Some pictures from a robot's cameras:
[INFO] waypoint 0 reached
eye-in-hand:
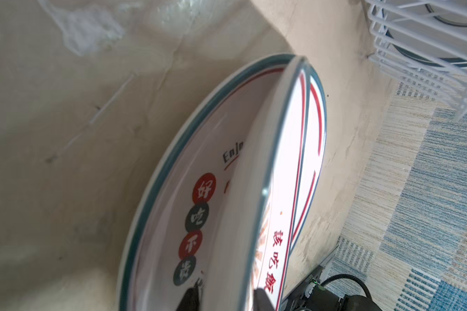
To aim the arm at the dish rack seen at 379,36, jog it 166 mm to the right and 96 mm up.
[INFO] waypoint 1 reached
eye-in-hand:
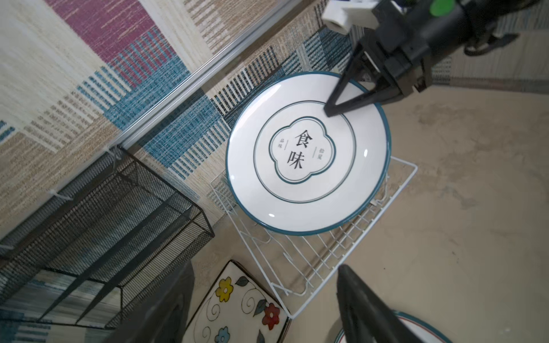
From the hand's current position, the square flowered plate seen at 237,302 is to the left.
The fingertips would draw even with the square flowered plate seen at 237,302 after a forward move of 196 mm.
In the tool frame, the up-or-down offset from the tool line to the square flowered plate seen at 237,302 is 368 mm down.
